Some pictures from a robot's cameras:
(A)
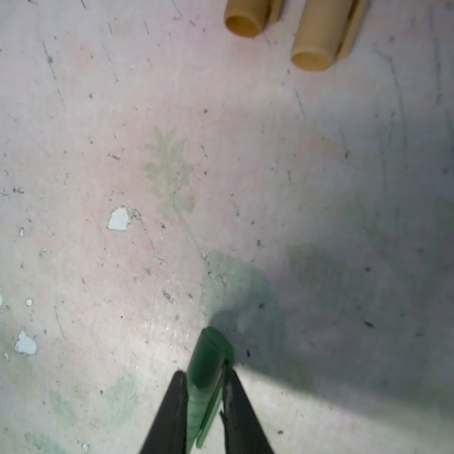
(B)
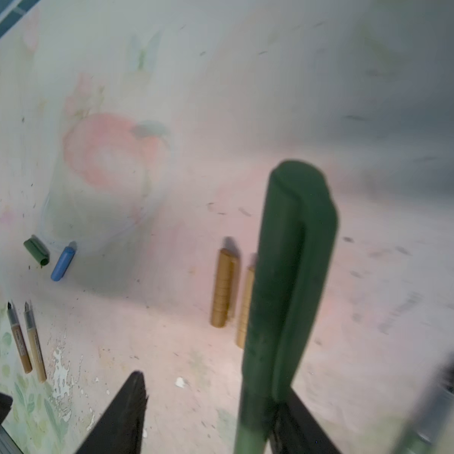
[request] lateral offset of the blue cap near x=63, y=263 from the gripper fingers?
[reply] 17.8 cm left
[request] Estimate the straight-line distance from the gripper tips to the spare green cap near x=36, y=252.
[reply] 37.1 cm
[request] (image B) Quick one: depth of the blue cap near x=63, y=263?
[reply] 33.5 cm
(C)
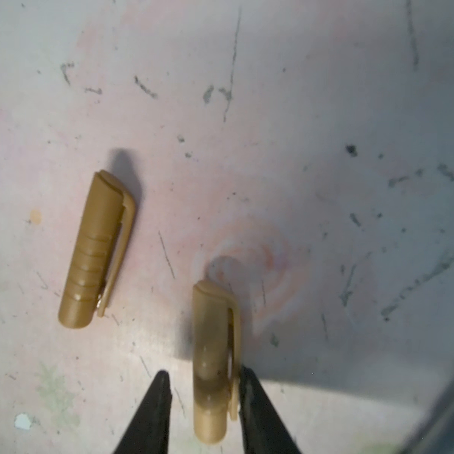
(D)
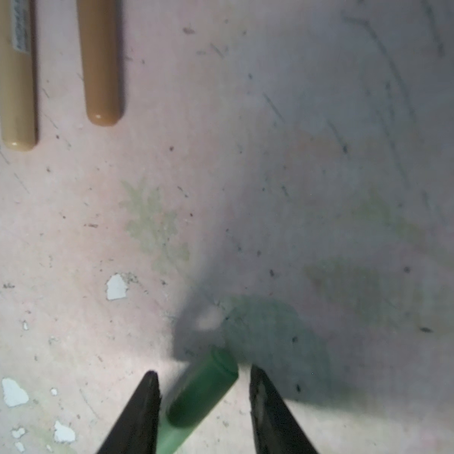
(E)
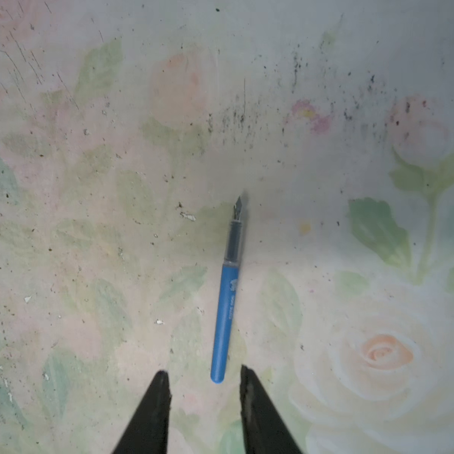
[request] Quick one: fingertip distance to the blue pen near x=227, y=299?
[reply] 8.8 cm
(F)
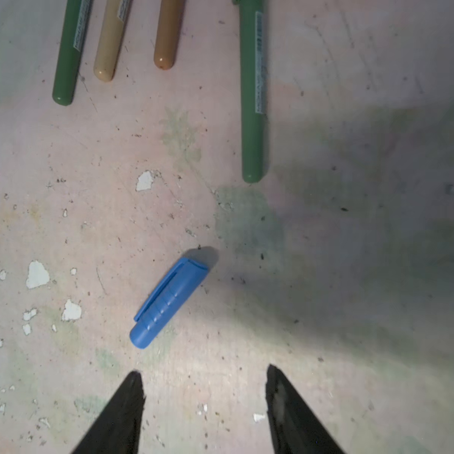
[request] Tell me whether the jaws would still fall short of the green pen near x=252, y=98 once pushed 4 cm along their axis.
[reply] yes
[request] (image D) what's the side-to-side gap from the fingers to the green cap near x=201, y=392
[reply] 0.1 cm right
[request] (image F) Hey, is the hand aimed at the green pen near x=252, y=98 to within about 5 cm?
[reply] no
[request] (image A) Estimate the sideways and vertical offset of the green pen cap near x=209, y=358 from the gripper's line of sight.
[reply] 0.4 cm right, then 0.1 cm up
